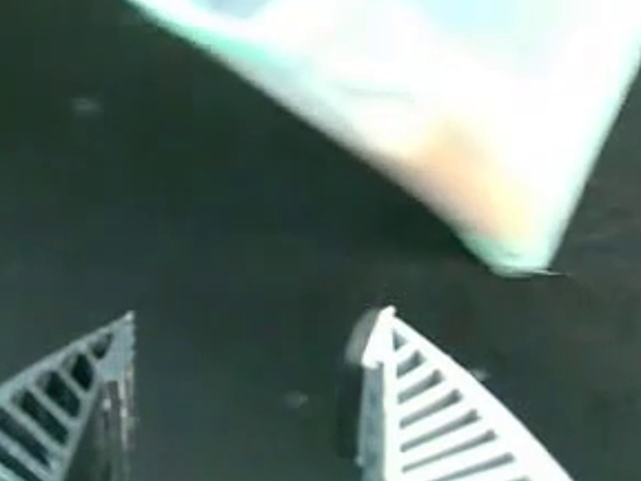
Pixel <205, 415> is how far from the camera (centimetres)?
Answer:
30.6 centimetres or so.
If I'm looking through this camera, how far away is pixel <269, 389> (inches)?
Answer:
Roughly 12.1 inches from the viewpoint.
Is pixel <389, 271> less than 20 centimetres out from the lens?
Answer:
no
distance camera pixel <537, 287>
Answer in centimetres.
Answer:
31.6 centimetres or so.
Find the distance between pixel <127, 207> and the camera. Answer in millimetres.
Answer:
Estimated at 319 millimetres.
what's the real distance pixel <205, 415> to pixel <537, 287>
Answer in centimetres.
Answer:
Straight line: 10.8 centimetres.
